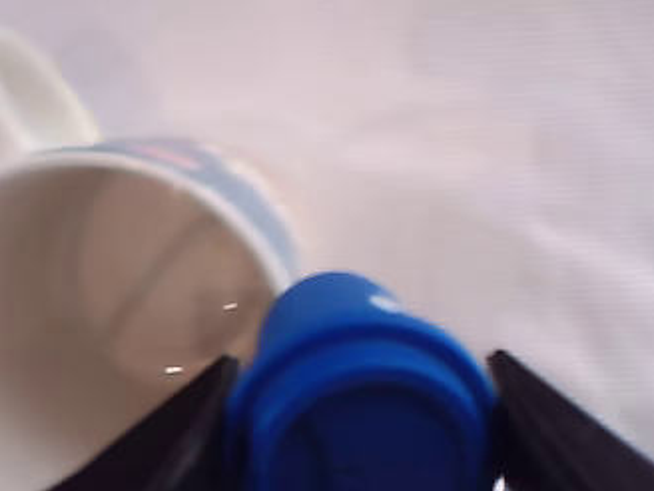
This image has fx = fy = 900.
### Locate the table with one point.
column 577, row 14

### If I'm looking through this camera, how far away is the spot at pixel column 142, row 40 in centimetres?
23.9cm.

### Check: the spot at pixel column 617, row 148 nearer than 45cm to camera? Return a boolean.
True

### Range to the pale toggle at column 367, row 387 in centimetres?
I don't see a pale toggle.

